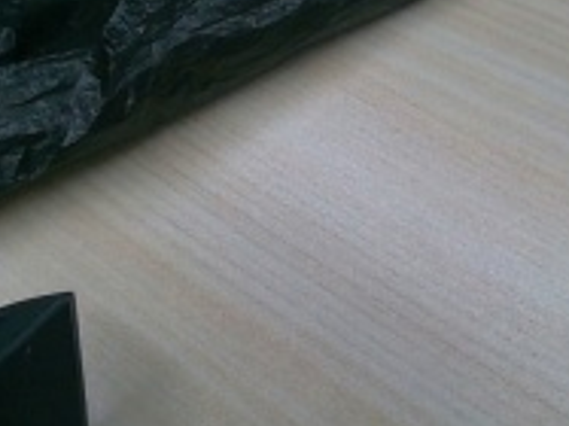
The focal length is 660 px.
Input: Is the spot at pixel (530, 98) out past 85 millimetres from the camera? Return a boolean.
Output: True
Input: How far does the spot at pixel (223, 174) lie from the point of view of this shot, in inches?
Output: 5.3 inches.
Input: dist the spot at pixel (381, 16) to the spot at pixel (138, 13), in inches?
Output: I'd say 2.1 inches.
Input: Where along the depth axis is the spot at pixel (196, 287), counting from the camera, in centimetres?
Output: 12.3 centimetres or so.
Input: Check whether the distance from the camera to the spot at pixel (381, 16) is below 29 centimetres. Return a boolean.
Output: True
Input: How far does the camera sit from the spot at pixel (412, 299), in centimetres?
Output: Somewhere near 11.8 centimetres.
